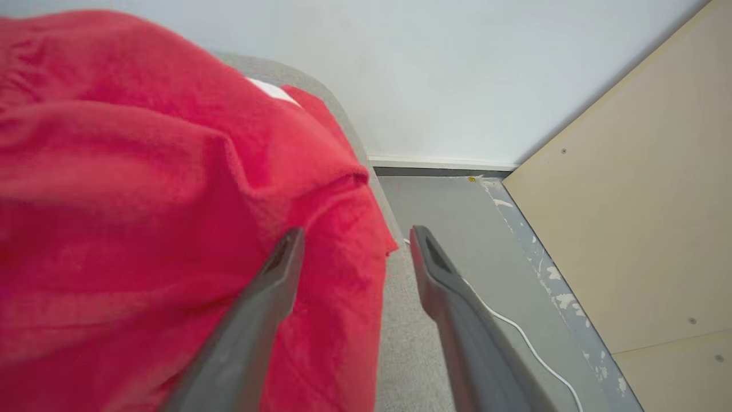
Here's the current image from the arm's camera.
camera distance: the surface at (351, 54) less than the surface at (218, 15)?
no
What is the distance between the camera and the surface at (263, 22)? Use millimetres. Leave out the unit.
370
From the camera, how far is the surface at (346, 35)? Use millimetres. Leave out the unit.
416
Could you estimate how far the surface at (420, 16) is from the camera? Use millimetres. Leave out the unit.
421
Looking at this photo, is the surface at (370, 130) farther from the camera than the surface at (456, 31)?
yes
